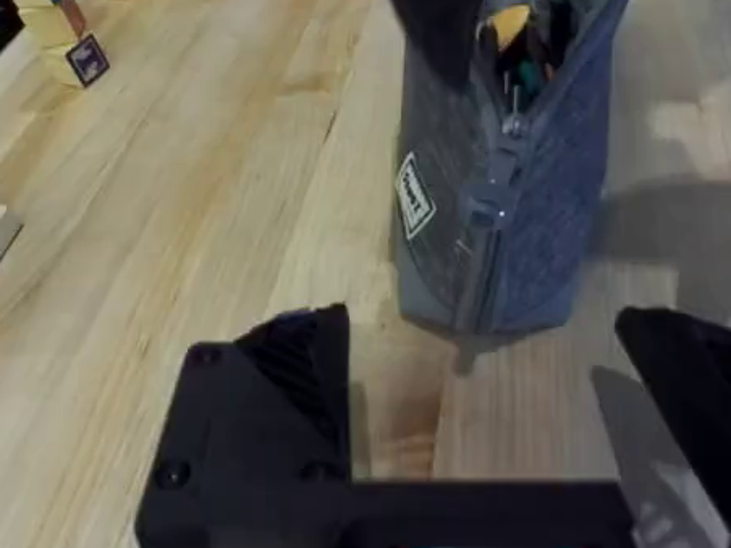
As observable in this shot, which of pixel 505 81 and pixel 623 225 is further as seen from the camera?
pixel 505 81

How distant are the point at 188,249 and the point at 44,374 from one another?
9.5 centimetres

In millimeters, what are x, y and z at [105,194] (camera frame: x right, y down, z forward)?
(-161, -49, 361)

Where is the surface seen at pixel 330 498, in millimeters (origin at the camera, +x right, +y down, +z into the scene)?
(-7, 43, 111)

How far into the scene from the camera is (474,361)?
258 millimetres

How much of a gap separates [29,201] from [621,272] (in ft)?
1.139

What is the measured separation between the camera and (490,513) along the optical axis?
10.3 cm

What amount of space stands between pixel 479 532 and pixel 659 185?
0.839 ft

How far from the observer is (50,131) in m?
0.411

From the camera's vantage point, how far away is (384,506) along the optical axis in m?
0.106

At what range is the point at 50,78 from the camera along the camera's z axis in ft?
1.495

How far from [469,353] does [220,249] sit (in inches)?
5.77

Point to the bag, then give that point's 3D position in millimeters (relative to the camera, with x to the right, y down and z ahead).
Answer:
(502, 188), at (46, -29, 200)

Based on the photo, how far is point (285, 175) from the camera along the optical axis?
348 mm

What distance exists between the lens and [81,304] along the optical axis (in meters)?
0.310

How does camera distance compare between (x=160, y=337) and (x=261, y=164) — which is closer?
(x=160, y=337)

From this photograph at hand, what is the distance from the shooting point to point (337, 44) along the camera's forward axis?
0.424m

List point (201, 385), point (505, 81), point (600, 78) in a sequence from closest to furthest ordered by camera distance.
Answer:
point (201, 385), point (600, 78), point (505, 81)
